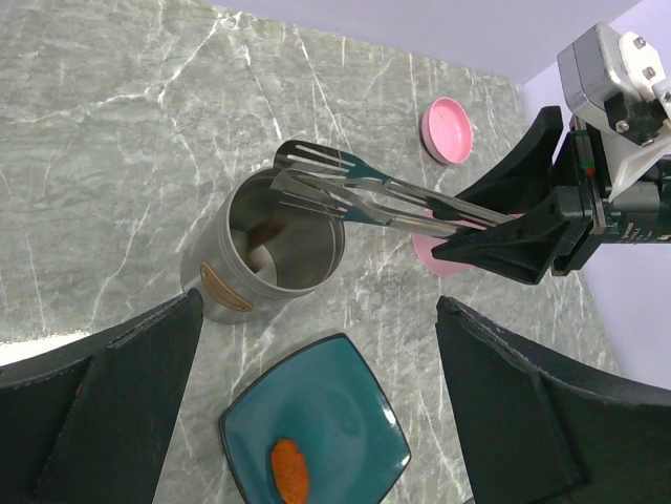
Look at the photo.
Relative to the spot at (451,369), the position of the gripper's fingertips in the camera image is higher.
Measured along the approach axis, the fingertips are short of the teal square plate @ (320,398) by 81 mm.
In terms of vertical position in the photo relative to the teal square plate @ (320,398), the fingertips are further up.
